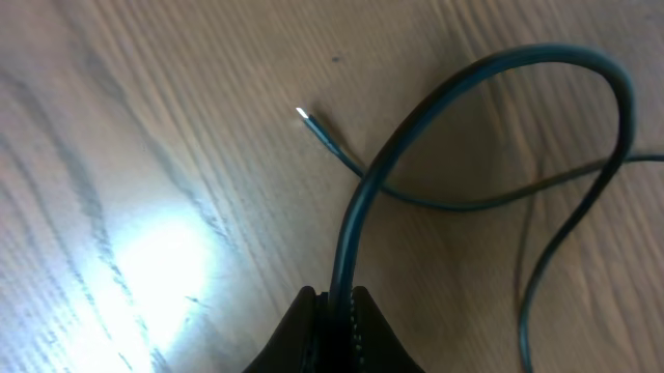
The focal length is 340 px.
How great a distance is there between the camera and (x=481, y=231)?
0.220 m

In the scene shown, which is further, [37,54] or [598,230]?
[598,230]

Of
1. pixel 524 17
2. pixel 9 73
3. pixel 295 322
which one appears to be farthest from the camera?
pixel 524 17

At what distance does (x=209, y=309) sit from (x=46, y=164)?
122 millimetres

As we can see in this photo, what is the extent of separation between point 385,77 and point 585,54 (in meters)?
0.141

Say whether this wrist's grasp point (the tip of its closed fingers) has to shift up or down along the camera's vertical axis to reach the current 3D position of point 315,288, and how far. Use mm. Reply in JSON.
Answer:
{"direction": "down", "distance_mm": 29}

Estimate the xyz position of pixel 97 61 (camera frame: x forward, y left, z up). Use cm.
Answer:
(18.9, 13.5, 7.1)

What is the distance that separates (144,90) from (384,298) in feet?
0.622

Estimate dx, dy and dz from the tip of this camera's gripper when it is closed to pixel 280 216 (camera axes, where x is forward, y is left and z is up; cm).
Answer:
(10.8, 3.2, 1.6)

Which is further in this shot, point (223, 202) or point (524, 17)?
point (524, 17)

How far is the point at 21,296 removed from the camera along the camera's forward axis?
186 millimetres

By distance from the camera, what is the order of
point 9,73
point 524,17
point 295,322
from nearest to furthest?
point 295,322 < point 9,73 < point 524,17

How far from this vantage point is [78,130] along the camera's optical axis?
0.617 feet

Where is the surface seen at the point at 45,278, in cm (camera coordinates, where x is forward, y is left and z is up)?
(18.7, 16.3, -5.1)

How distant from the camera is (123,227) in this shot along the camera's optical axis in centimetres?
19.2

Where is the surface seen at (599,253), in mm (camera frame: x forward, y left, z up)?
(231, -183, -46)

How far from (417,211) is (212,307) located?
13.8 cm

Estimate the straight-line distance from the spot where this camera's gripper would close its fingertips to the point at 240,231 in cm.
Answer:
11.9

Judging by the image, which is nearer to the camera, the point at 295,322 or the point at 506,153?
the point at 295,322

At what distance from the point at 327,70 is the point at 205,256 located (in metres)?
0.133

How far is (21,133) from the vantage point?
0.185 m

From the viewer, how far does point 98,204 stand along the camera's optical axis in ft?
0.624

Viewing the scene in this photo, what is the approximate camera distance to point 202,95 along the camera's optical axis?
19.6 centimetres

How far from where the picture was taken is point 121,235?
19.2 cm

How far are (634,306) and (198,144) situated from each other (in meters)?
0.312

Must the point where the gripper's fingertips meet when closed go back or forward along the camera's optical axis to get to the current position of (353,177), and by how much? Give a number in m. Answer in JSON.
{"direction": "forward", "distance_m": 0.113}

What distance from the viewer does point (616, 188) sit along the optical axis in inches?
9.12
